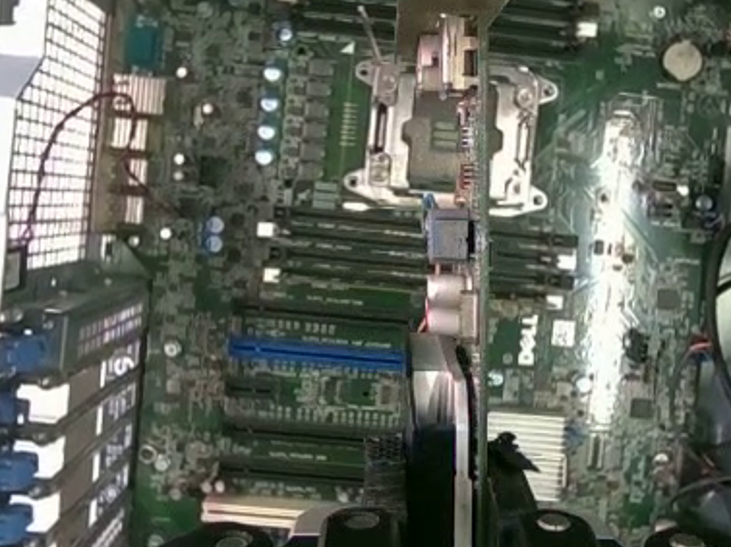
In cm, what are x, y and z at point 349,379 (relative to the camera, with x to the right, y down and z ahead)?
(-0.8, 5.4, 39.2)

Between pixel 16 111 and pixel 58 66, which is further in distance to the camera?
pixel 58 66

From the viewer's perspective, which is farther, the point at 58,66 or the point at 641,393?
the point at 641,393

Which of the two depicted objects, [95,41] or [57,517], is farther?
[95,41]

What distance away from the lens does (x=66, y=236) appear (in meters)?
0.324

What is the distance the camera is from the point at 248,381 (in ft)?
1.285

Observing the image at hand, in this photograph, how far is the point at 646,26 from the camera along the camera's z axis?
0.375 meters

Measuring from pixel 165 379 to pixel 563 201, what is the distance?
0.222 metres

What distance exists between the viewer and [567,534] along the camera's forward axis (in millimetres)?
104

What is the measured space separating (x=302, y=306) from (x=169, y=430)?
0.306 ft

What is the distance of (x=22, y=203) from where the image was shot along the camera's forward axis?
0.256 m

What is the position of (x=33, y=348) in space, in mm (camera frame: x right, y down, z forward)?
(-115, 26, 272)

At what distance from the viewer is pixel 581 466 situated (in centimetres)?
39.5

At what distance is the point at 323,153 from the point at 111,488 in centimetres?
18.7

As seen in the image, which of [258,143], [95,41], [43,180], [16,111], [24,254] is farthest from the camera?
[258,143]

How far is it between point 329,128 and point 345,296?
0.085 m

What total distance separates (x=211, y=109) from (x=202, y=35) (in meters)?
0.038

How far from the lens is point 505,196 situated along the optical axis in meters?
0.381

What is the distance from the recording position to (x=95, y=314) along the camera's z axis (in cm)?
31.6

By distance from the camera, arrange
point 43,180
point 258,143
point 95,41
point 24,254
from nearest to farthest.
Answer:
point 24,254
point 43,180
point 95,41
point 258,143

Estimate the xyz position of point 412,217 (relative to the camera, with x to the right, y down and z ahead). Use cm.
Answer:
(2.4, -2.8, 38.3)

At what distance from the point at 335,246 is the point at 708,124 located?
7.96 inches

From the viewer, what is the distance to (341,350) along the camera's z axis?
38.9cm
